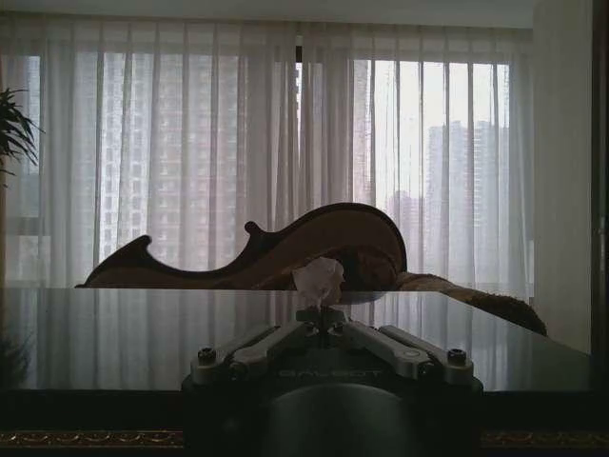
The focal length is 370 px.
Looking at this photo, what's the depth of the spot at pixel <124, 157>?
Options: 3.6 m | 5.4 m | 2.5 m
2.5 m
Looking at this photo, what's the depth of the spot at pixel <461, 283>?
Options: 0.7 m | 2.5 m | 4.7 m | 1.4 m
2.5 m
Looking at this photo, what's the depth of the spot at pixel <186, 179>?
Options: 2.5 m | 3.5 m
2.5 m
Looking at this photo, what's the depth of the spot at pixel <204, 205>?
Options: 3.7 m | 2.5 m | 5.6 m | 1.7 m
2.5 m
